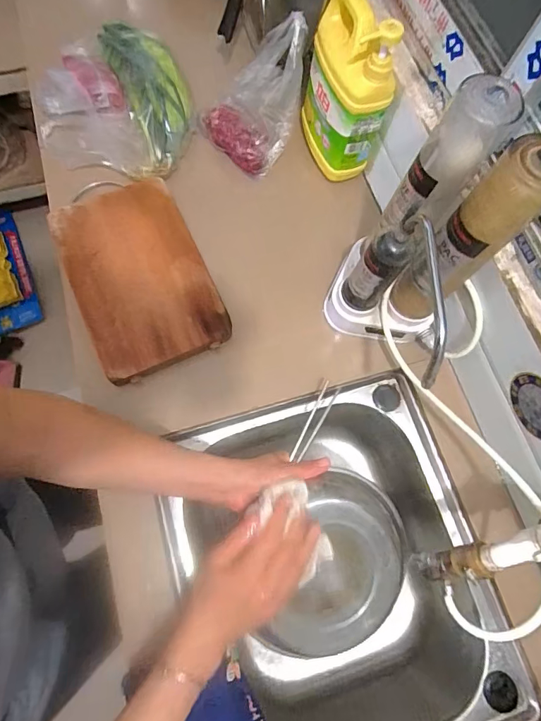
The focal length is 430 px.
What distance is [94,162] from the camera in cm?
64.6

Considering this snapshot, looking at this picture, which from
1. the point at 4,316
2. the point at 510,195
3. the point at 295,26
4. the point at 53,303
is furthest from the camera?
the point at 53,303

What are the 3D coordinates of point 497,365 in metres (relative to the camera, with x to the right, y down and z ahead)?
(0.278, 0.004, 0.536)

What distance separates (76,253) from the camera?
0.59 metres

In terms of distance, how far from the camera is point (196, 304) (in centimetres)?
58.5

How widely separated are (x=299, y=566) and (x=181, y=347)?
29.2 centimetres

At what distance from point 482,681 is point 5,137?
1552mm

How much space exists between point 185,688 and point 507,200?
0.51 m

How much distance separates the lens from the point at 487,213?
0.38 meters

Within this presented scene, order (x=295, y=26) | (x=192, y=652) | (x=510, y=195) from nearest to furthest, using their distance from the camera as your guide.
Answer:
(x=510, y=195) → (x=192, y=652) → (x=295, y=26)

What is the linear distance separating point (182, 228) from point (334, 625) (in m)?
0.54

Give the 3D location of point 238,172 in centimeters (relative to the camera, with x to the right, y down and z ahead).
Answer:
(-5.4, -30.8, 67.7)

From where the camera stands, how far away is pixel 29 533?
17.42 inches

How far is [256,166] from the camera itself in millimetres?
667

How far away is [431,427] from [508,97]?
404mm

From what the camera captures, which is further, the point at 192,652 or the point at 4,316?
the point at 4,316

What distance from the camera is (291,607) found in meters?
0.49

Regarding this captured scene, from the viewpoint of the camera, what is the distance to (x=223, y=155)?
66.5 cm

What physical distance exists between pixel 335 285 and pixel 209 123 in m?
0.34

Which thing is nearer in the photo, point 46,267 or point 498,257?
point 498,257

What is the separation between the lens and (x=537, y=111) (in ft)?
1.37

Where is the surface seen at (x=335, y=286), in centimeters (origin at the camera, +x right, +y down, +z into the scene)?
(8.9, -10.5, 59.0)

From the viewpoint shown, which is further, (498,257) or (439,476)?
(439,476)
